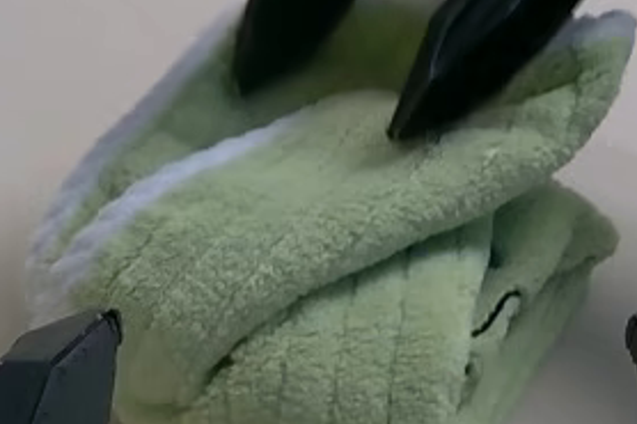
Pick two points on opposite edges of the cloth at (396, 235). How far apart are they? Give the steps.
Real span ≈ 15.5 cm
Edges: (95, 151), (583, 287)
Apparent span = √((583 - 95)² + (287 - 151)²) = 507 px
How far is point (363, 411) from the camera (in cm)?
19.6
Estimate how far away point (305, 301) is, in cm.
20.6
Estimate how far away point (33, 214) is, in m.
0.322
